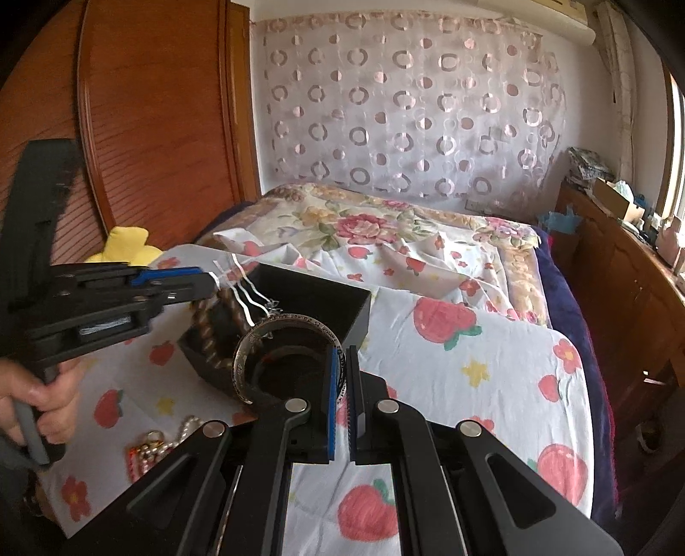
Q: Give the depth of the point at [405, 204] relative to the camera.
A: 123.0 cm
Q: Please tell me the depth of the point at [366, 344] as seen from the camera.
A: 25.5 cm
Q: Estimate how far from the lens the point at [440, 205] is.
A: 181.4 cm
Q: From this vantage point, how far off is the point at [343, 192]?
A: 128.3 cm
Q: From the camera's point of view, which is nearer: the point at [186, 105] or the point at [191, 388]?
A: The point at [191, 388]
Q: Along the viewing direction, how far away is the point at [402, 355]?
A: 24.4 cm
